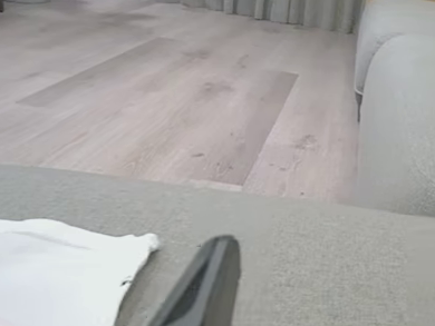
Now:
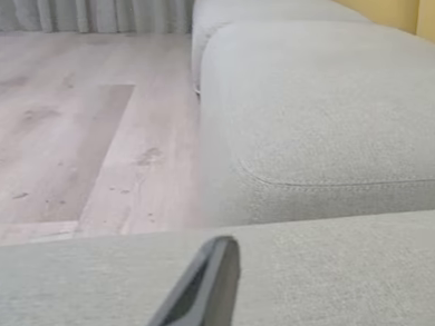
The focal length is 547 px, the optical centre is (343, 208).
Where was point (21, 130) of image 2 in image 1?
[201, 98]
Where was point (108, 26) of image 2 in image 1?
[280, 16]
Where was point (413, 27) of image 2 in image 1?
out of view
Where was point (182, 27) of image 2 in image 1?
[345, 27]
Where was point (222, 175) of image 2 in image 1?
[397, 172]
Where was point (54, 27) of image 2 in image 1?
[233, 9]
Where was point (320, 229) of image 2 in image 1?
out of view
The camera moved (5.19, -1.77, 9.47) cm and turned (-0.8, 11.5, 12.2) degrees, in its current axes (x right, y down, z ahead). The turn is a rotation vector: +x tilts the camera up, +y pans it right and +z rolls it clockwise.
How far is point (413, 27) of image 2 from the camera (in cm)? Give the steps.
Same point in image 1: out of view, so can't triangulate
Estimated depth ≈ 161.7 cm
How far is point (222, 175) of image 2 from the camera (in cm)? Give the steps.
Same point in image 1: (397, 172)
Lens distortion: small
Without the rotation = (397, 172) rotated by (0.8, -11.5, -12.2) degrees = (278, 165)
Shift in x = 278 - 222 = 56 px
Pixels from centre = 278 - 343 = -65 px
Depth = (focal length * move right - pixels from centre * move ahead) / shift = (547 * 5.19 - (-65) * 9.47) / 56 = (2838.93 - (-615.55)) / 56 = 3454.48 / 56 = 61.7 cm
